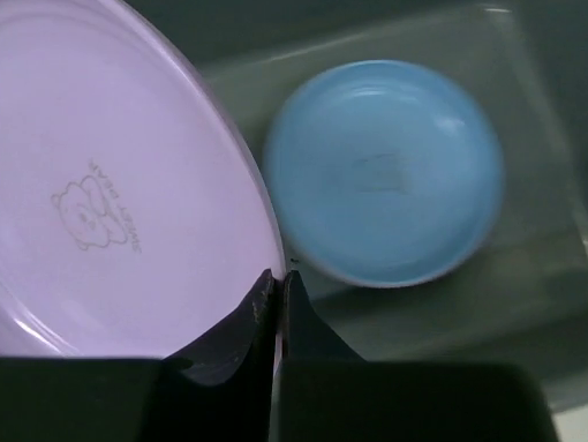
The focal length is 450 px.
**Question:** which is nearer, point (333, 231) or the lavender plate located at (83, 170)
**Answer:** lavender plate located at (83, 170)

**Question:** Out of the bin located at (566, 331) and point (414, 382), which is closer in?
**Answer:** point (414, 382)

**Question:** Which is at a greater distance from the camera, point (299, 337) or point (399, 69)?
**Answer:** point (399, 69)

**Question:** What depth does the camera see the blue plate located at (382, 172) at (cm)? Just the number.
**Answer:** 41.7

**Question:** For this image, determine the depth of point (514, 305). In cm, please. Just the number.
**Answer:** 39.9

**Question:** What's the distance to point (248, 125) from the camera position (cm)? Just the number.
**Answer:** 43.4

